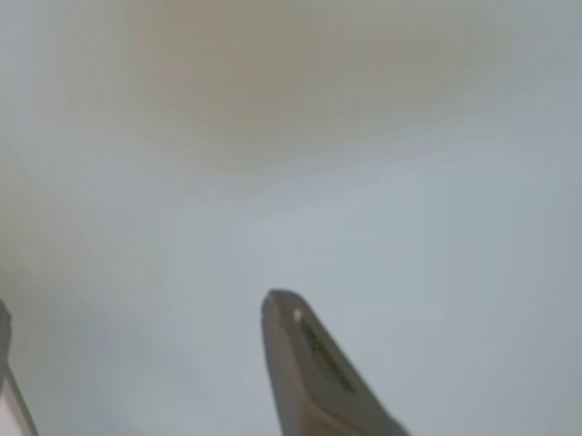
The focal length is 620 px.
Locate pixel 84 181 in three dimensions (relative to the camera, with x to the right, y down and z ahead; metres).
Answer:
(-0.076, -0.014, 0.221)

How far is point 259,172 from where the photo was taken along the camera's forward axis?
0.228m

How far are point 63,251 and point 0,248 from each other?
2.6 cm

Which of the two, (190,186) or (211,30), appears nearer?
(211,30)

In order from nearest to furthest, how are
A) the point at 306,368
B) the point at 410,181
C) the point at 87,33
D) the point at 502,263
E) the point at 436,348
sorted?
the point at 306,368, the point at 87,33, the point at 410,181, the point at 502,263, the point at 436,348

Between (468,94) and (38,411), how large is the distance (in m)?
0.256

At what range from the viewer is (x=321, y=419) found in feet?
0.270

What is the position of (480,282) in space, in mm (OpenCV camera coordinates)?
(75, 27, 278)

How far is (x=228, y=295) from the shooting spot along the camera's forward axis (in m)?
0.268

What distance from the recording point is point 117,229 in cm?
23.7

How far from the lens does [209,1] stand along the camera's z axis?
18.7 centimetres

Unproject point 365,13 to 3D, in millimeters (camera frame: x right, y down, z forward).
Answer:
(21, -61, 197)

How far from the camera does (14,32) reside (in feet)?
0.598

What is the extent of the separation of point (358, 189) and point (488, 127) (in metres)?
0.046

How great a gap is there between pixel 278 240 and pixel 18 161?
10.5 cm

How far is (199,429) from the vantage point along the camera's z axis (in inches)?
13.10

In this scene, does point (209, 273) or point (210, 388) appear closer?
point (209, 273)

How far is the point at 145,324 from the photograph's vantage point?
27.4 centimetres

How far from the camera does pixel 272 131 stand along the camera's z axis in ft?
0.718

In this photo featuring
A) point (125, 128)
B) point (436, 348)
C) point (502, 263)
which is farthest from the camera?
point (436, 348)

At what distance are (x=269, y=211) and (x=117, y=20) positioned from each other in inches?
3.63

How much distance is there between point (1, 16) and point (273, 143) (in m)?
0.100

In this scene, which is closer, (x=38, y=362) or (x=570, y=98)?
(x=570, y=98)
